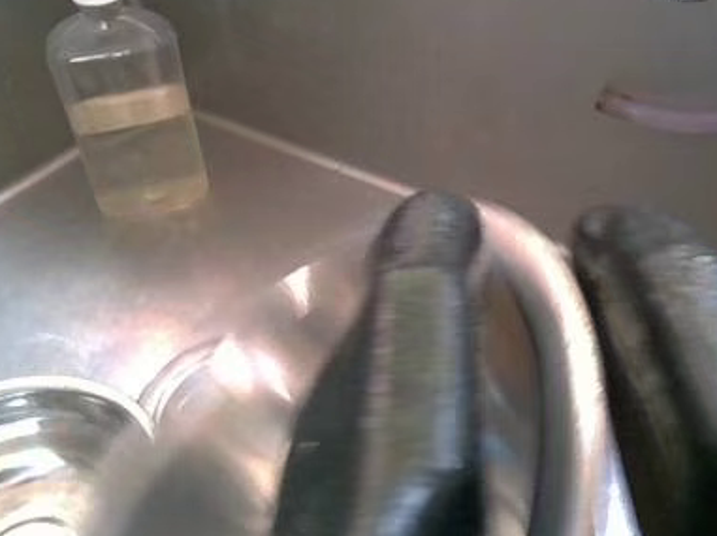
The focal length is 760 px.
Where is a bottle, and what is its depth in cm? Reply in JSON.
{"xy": [113, 53], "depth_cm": 44.4}
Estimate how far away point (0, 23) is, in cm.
48.1
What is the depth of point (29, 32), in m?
0.499
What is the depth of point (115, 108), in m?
0.465
